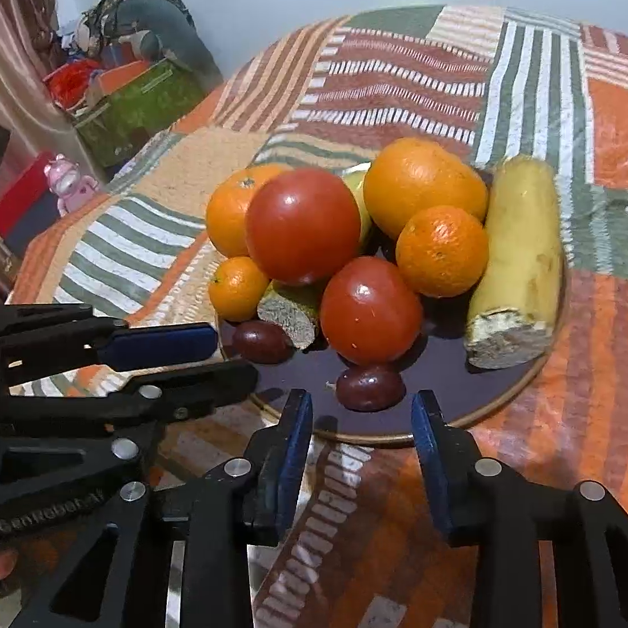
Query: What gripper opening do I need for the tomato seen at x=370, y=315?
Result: approximately 0.040 meters
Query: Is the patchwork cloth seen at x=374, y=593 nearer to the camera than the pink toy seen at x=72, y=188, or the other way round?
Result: the patchwork cloth
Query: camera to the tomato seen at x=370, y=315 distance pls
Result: approximately 0.138 meters
